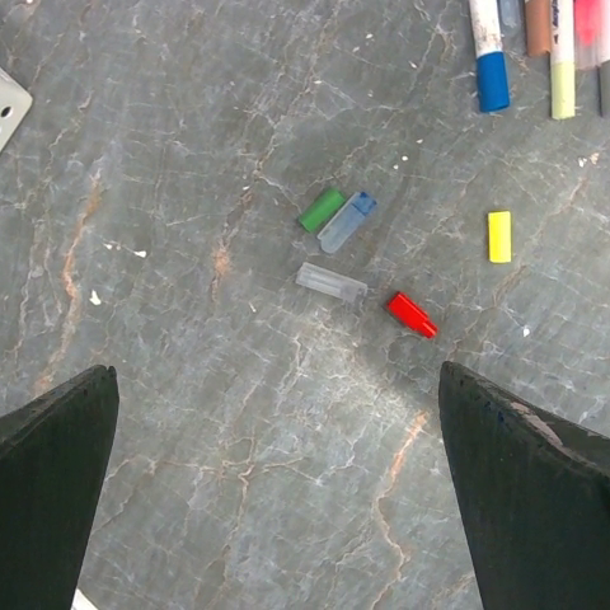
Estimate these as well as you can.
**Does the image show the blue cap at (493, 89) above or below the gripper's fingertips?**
The blue cap at (493, 89) appears above the gripper's fingertips in the image.

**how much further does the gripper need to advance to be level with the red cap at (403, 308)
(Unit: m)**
Looks like 0.136 m.

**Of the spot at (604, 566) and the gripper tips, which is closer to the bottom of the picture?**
The spot at (604, 566) is closer to the bottom edge than the gripper tips.

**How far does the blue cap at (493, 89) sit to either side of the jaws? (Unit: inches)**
My estimate is 4.9 in right.

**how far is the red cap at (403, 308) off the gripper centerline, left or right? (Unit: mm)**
It comes to 78 mm right.

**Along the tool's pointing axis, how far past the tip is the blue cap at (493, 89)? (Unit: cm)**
About 21.6 cm along the axis.

